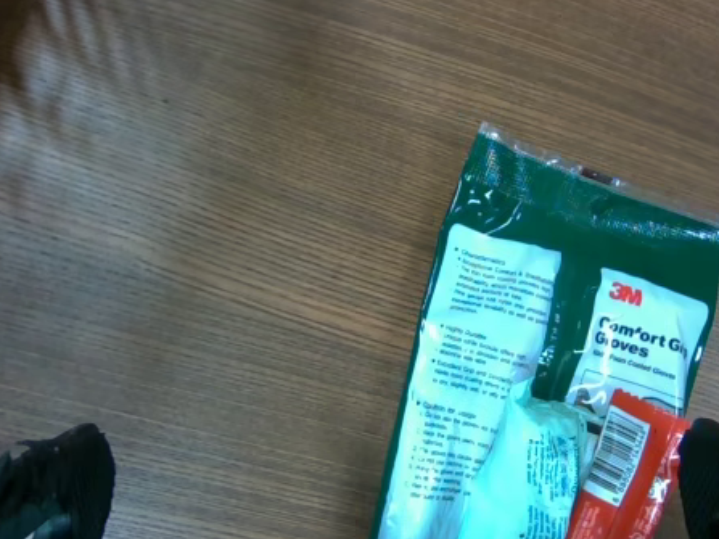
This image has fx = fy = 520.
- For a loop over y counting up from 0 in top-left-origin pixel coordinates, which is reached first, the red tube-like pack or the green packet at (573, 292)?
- the green packet
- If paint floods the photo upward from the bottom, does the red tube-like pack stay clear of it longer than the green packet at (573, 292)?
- no
